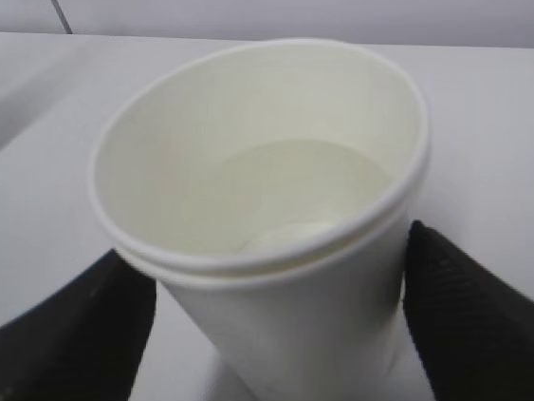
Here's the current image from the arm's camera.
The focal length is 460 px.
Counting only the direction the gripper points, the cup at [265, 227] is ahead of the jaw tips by 1.5 in.
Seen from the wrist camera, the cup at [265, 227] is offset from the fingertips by 0.2 in left.
